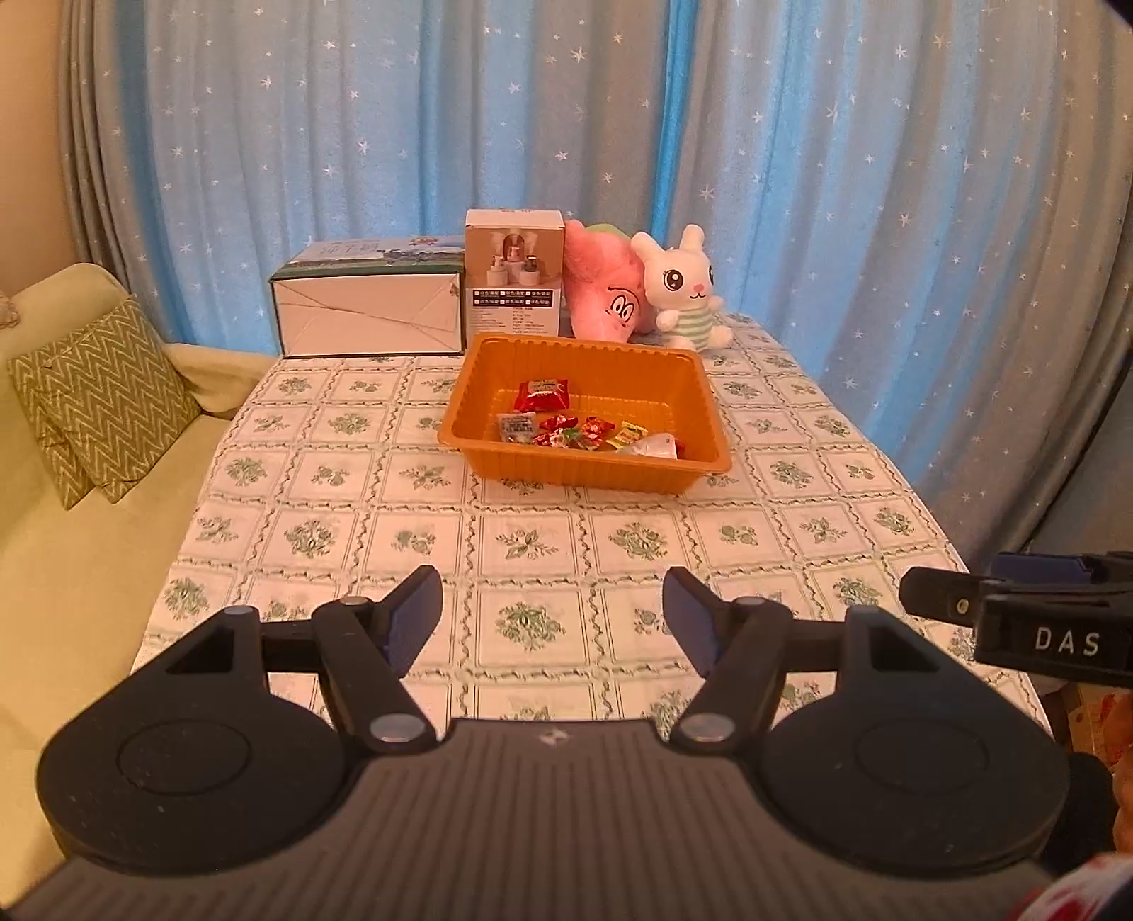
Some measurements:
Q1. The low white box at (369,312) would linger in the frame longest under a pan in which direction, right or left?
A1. left

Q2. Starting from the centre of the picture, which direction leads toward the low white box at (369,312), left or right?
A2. left

